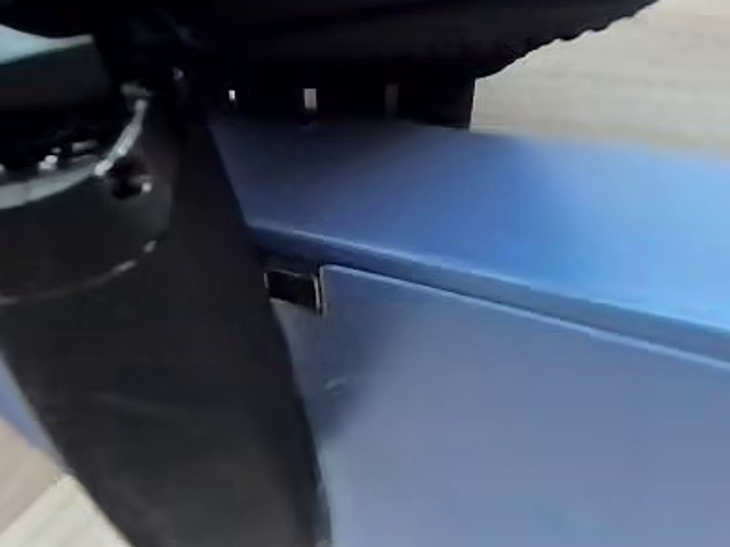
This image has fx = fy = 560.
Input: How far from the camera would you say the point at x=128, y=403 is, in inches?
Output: 2.5 in
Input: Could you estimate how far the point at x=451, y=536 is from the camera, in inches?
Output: 4.7 in
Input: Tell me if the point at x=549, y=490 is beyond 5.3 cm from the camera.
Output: Yes
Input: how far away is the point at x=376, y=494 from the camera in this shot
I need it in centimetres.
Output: 11.7 cm
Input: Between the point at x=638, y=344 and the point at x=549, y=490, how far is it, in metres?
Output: 0.040 m
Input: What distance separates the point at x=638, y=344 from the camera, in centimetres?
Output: 6.8 cm
